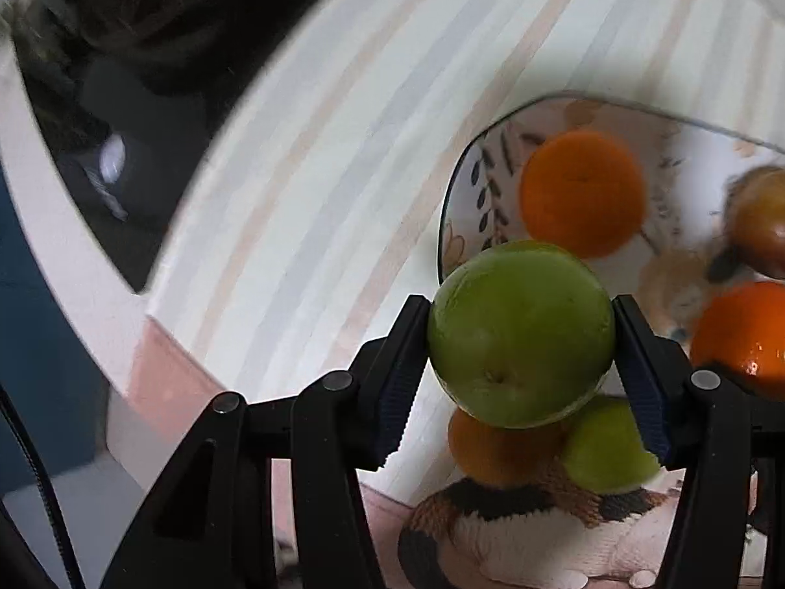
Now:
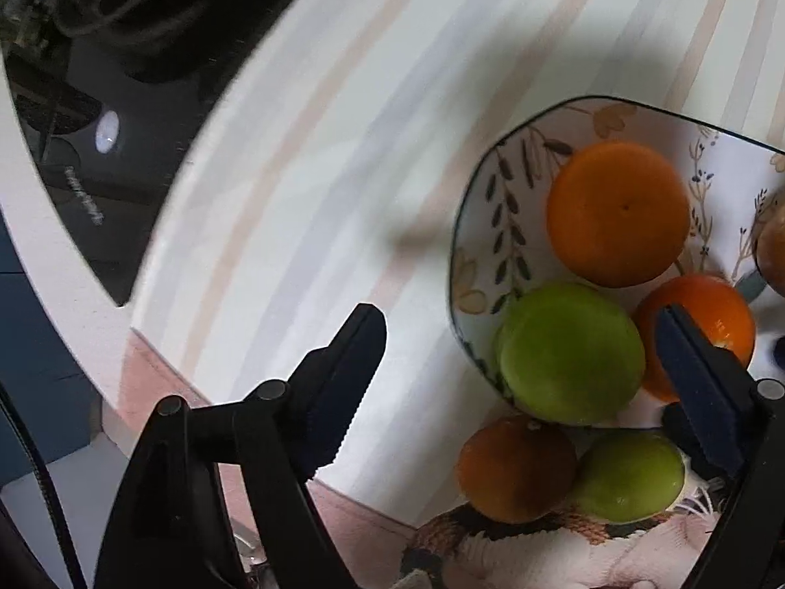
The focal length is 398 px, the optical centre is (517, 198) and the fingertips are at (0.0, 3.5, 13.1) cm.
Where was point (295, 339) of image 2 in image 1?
[302, 318]
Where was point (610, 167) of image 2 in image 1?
[574, 152]
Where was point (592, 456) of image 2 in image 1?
[577, 422]
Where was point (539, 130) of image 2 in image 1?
[517, 124]
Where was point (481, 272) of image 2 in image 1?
[468, 247]
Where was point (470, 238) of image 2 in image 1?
[457, 217]
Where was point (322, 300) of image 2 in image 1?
[328, 281]
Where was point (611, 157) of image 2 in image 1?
[575, 144]
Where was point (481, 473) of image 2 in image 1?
[469, 435]
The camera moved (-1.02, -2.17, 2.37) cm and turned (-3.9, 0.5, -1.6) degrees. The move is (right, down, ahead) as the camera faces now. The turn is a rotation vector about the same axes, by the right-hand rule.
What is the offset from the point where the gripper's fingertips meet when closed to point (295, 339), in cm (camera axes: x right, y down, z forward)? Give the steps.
Match in image 1: (302, 318)
Lens distortion: too large to triangulate
Estimated depth ~ 16.8 cm
Right of the camera ~ -11.1 cm
Down from the camera ~ 7.1 cm
Offset = (right, down, depth) - fingertips = (-11.1, 7.1, 16.8) - (0.0, 3.5, 13.1) = (-11.1, 3.6, 3.7) cm
Between the fingers? no
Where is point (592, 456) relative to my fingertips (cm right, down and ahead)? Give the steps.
Match in image 1: (577, 422)
Lens distortion: too large to triangulate
Estimated depth ~ 15.2 cm
Right of the camera ~ 3.4 cm
Down from the camera ~ 11.8 cm
Offset = (right, down, depth) - fingertips = (3.4, 11.8, 15.2) - (0.0, 3.5, 13.1) = (3.4, 8.3, 2.1) cm
Between the fingers? no
